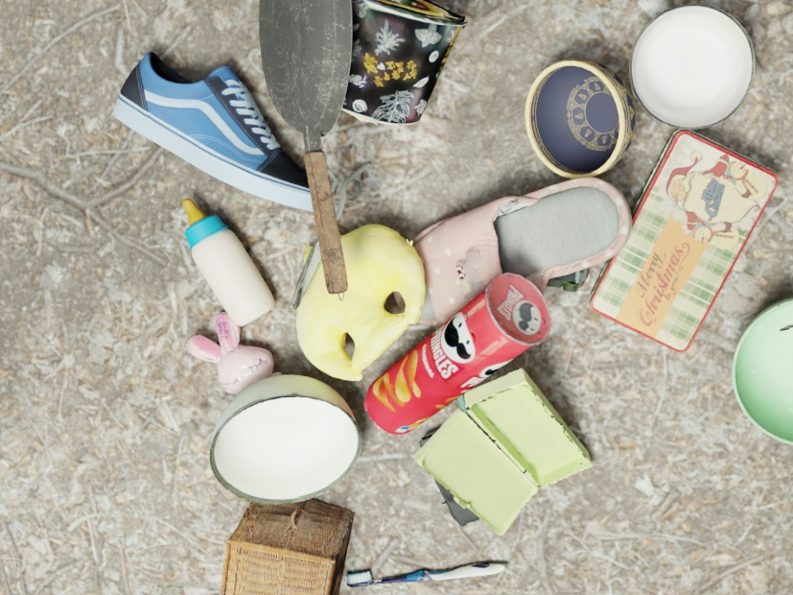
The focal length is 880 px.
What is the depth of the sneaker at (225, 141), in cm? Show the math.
Opposite edges: (120, 91), (312, 204)
Physical size parallel to the image plane: about 22.5 cm
Size in the image = sqrt((312 - 120)^2 + (204 - 91)^2) = 223 px
Distance from the camera = focal length * physical size / size in the image = 880 * 22.5 / 223 = 88.8 cm
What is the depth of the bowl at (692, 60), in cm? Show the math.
Opposite edges: (630, 67), (755, 67)
Physical size parallel to the image plane: about 11.9 cm
Size in the image = 755 - 630 = 125 px
Distance from the camera = focal length * physical size / size in the image = 880 * 11.9 / 125 = 83.8 cm
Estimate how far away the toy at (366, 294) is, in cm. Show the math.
Opposite edges: (413, 245), (304, 354)
Physical size parallel to the image plane: about 15.8 cm
Size in the image = sqrt((413 - 304)^2 + (354 - 245)^2) = 154 px
Distance from the camera = focal length * physical size / size in the image = 880 * 15.8 / 154 = 90.3 cm
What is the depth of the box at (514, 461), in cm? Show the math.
Opposite edges: (444, 497), (556, 409)
Physical size parallel to the image plane: about 14.3 cm
Size in the image = sqrt((556 - 444)^2 + (497 - 409)^2) = 142 px
Distance from the camera = focal length * physical size / size in the image = 880 * 14.3 / 142 = 88.6 cm
